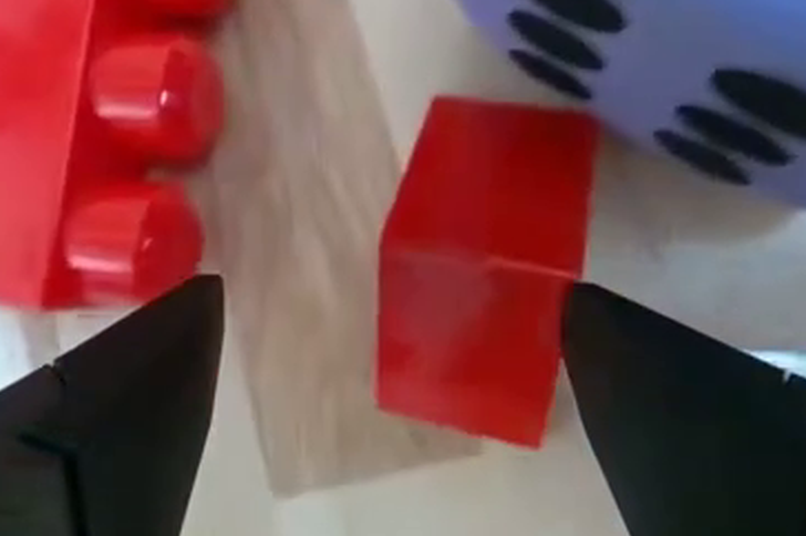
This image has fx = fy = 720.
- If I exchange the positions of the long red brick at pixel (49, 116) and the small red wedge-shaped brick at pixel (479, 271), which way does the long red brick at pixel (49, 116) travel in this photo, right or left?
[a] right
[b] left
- a
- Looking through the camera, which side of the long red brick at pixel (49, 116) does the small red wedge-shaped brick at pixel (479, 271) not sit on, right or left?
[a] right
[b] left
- b
